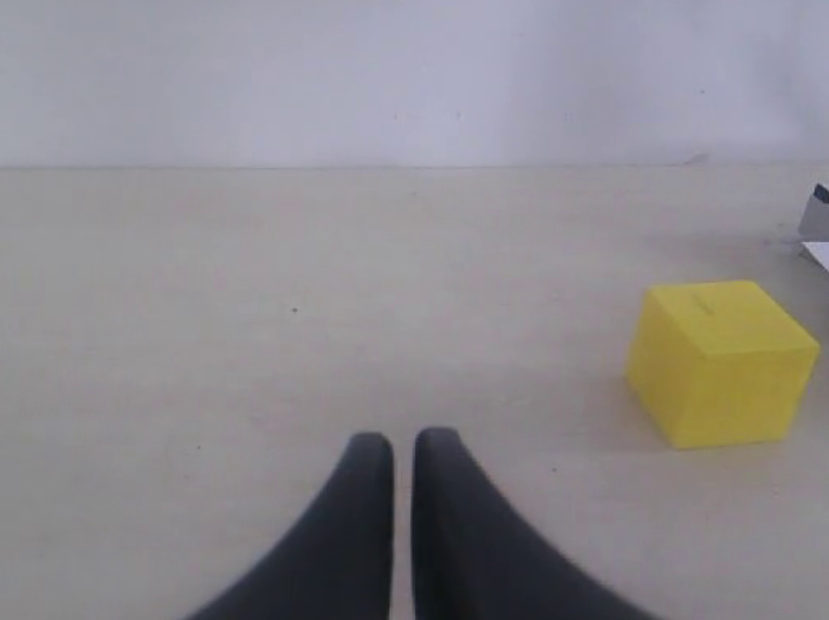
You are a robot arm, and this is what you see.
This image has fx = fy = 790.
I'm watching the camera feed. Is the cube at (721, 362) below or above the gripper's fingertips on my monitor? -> above
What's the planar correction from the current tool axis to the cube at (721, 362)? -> 0.143 m right, 0.080 m down
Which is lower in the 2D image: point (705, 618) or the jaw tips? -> point (705, 618)
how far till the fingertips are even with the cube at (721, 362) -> 0.232 m
